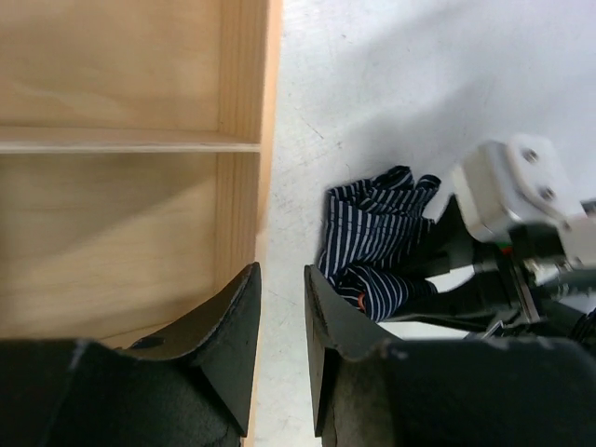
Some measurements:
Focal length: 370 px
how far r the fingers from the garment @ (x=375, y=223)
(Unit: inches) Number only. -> 5.3
